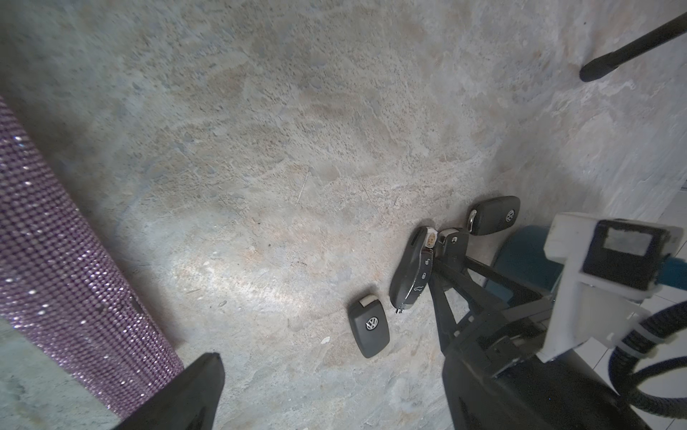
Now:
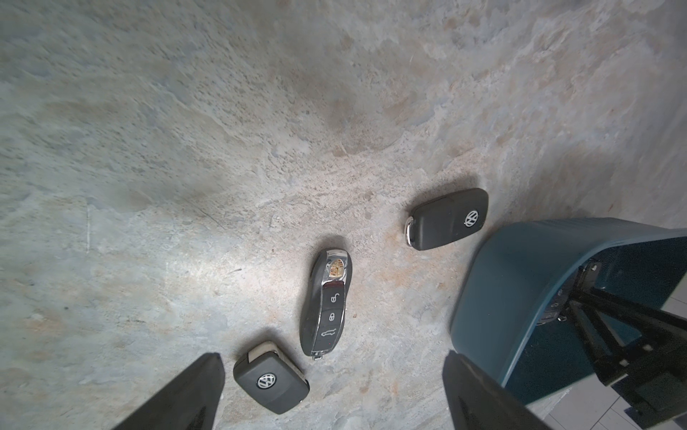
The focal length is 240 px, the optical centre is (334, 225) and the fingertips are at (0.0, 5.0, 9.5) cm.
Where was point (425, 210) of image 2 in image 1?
[484, 206]
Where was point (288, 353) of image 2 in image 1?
[383, 306]
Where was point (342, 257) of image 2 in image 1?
[434, 232]
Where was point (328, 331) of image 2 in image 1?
[418, 288]
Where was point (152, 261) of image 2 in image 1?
[326, 218]
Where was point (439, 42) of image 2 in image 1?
[506, 97]
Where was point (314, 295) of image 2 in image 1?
[413, 258]
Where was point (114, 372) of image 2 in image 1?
[275, 303]
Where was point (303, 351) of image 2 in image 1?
[393, 305]
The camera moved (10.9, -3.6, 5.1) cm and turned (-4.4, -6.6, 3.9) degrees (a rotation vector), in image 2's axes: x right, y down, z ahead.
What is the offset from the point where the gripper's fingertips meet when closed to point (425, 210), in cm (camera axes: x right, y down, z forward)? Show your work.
Same point in image 1: (484, 206)
Lens distortion: small
With the camera's turn undone = (484, 206) rotated by (4.4, 6.6, -3.9) degrees = (525, 173)
Shift in x = 525 - 425 = 100 px
Pixels from centre = 525 - 334 = 191 px
Depth = (focal length * move right - pixels from centre * move ahead) / shift = (240 * 10.9 - 191 * 5.1) / 100 = (2616 - 974.1) / 100 = 1641.9 / 100 = 16.4 cm
Right of the camera = (x - centre x) * depth / focal length = (425 - 334) * 16.4 / 240 = 6.2 cm
Down from the camera = (y - centre y) * depth / focal length = (210 - 225) * 16.4 / 240 = -1.0 cm
Offset = (right, down, depth) - fingertips = (6.2, -1.0, 16.4) - (0.0, 5.0, 9.5) = (6.2, -6.0, 6.9) cm
Between the fingers? no
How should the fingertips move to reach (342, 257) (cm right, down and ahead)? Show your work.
Same point in image 1: (434, 232)
Lens distortion: small
With the camera's turn undone = (434, 232) rotated by (4.4, 6.6, -3.9) degrees = (468, 205)
Shift in x = 468 - 342 = 126 px
Pixels from centre = 468 - 334 = 134 px
Depth = (focal length * move right - pixels from centre * move ahead) / shift = (240 * 10.9 - 134 * 5.1) / 126 = (2616 - 683.4) / 126 = 1932.6 / 126 = 15.3 cm
Right of the camera: about 0.6 cm
Down from the camera: about 1.9 cm
Offset = (right, down, depth) - fingertips = (0.6, 1.9, 15.3) - (0.0, 5.0, 9.5) = (0.6, -3.1, 5.8) cm
Between the fingers? no
